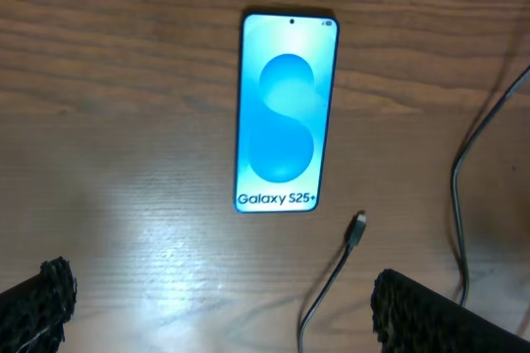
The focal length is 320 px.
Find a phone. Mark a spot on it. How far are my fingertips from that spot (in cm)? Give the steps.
Where the fingertips would meet: pixel (219, 289), depth ≈ 9.5 cm
Phone: pixel (290, 42), depth ≈ 23.7 cm
Ahead = object depth - fingertip depth = 23.7 - 9.5 = 14.2 cm
Right of the fingertips ≈ 5.1 cm
Down from the fingertips ≈ -13.4 cm
Total distance = √(ahead² + right² + down²) = √(14.2² + 5.1² + (-13.4)²) = 20.2 cm
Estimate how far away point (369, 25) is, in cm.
25.1
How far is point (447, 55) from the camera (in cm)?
26.7
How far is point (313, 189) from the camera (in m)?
0.277
